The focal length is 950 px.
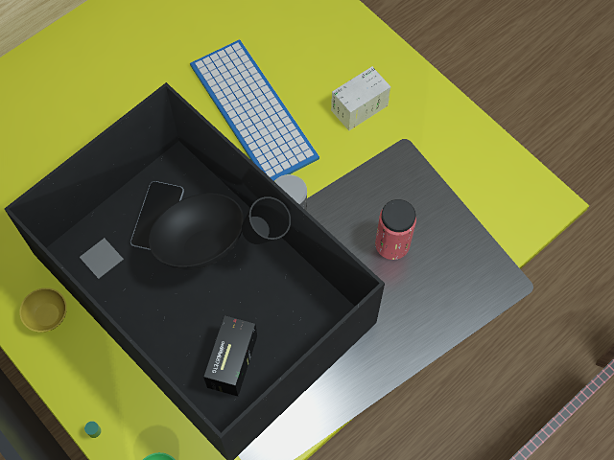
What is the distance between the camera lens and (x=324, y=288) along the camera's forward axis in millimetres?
1945

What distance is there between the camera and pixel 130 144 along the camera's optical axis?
1945 mm

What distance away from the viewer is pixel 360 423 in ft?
8.550

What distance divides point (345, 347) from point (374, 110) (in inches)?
21.93

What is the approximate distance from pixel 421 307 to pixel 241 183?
445 mm

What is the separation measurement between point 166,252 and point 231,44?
0.563m

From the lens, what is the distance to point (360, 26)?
7.291 ft

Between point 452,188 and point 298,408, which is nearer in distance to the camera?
point 298,408

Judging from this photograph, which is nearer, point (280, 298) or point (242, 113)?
point (280, 298)

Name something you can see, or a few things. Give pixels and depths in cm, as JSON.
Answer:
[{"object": "jar", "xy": [395, 229], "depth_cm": 184.2}, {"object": "tile", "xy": [101, 258], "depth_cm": 196.9}]

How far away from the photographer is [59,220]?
1943 mm

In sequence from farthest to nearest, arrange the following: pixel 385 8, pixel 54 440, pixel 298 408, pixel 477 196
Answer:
pixel 385 8 → pixel 54 440 → pixel 477 196 → pixel 298 408

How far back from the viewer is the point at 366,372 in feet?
6.153

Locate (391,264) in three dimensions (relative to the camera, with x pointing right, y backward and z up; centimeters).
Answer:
(17.6, -197.1, -7.0)

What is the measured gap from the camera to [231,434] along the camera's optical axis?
5.388 feet

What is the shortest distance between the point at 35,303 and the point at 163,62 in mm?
628

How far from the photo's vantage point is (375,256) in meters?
1.978

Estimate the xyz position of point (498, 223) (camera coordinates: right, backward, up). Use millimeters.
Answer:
(404, -2012, 13)
